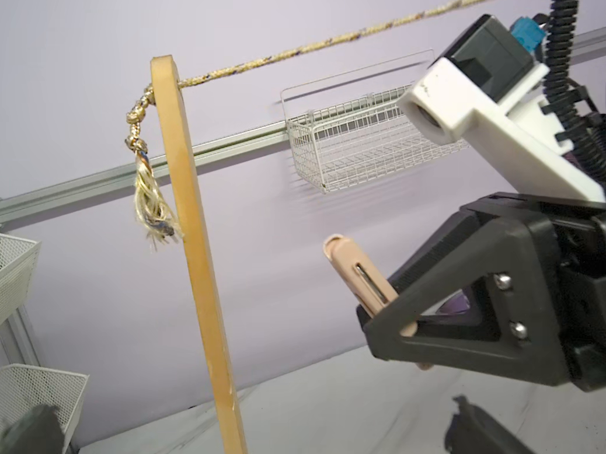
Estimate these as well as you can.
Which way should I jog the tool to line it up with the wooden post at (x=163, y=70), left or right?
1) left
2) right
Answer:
1
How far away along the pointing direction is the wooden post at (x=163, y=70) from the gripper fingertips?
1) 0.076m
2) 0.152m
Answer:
2
